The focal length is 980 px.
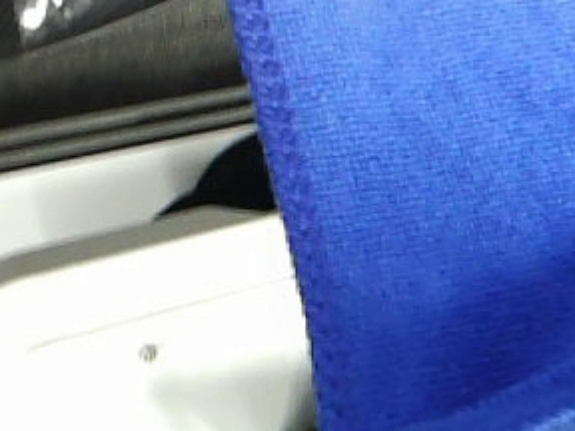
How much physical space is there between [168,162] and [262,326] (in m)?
0.21

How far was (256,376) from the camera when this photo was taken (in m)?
0.48

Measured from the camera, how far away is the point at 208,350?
18.45 inches

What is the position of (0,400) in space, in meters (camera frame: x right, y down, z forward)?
(-0.123, 0.080, 0.441)

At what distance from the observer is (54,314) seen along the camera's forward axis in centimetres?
44.9

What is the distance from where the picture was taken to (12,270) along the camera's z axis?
46.6 centimetres

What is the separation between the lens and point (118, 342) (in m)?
0.45

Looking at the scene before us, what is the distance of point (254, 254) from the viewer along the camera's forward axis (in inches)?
18.74

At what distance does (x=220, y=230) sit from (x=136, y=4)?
247 mm

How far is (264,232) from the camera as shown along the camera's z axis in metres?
0.48

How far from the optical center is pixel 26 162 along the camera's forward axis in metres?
0.65

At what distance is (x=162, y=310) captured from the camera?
459 millimetres

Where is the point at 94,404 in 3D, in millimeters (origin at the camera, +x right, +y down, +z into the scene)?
(-87, 86, 456)

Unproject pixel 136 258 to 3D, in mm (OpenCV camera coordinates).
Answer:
(-69, 20, 466)
